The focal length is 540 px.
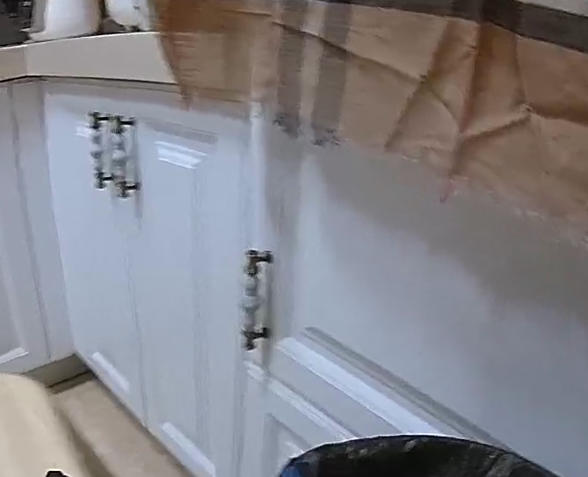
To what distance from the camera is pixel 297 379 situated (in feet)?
1.903

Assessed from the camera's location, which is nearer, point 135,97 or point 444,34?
point 444,34

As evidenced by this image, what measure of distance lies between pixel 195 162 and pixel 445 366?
0.365 meters

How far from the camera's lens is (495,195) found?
0.306 meters

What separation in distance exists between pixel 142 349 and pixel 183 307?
0.194m

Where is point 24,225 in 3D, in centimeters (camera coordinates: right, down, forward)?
(-52.3, -4.1, 97.1)

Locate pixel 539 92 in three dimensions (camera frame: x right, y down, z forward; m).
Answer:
(0.142, -0.088, 0.281)

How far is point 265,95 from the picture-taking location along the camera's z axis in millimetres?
442

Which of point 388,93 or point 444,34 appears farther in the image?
point 388,93

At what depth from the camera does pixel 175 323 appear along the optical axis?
0.756 meters

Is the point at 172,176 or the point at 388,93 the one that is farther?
the point at 172,176

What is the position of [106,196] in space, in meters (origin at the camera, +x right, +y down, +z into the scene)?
(-0.288, -0.072, 0.812)

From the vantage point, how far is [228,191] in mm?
595

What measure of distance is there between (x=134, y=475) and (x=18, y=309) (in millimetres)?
431

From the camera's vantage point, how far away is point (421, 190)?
42.2 centimetres

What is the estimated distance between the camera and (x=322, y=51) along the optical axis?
380mm

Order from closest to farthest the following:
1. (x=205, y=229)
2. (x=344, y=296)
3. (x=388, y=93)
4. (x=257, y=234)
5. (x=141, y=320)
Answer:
1. (x=388, y=93)
2. (x=344, y=296)
3. (x=257, y=234)
4. (x=205, y=229)
5. (x=141, y=320)

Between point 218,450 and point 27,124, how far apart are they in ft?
2.241

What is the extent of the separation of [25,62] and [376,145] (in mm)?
772

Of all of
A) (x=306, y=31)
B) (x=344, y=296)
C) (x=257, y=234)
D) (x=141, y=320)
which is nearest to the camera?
(x=306, y=31)

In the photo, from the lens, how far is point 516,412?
38.9 cm

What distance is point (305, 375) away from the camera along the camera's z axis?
569 millimetres

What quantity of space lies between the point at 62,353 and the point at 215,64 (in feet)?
2.988
